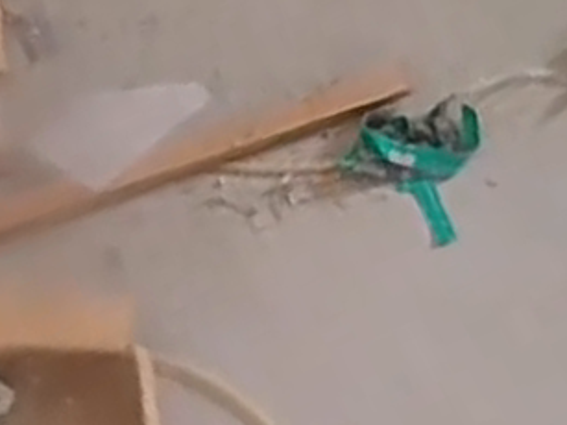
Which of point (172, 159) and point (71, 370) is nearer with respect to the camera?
point (71, 370)

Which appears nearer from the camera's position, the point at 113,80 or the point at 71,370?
the point at 71,370

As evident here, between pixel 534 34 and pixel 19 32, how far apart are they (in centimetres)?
66.9

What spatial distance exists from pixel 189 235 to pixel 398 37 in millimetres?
384

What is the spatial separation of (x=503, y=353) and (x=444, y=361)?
7.0 cm

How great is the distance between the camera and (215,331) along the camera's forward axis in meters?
1.466

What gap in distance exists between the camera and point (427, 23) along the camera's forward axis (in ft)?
5.441

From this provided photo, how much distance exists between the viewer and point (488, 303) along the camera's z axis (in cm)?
150.2

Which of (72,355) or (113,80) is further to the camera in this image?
(113,80)

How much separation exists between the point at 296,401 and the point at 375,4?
54.5 cm

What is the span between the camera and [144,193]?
62.03 inches

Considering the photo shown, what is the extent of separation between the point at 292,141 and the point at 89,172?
0.259 metres

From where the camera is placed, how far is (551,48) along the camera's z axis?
163.1 centimetres

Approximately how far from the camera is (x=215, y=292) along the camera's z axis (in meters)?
1.482

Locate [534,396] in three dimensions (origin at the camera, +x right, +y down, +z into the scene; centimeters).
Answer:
(29.2, 21.4, 147.2)

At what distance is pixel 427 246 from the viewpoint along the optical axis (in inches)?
60.32

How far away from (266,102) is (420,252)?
27.9 cm

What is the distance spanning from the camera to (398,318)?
1.496m

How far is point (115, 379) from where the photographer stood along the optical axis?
1414 mm

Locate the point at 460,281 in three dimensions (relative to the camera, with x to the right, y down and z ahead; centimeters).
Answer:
(21.2, 8.3, 151.4)

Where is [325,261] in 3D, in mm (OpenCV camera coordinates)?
(51, 59, 1523)
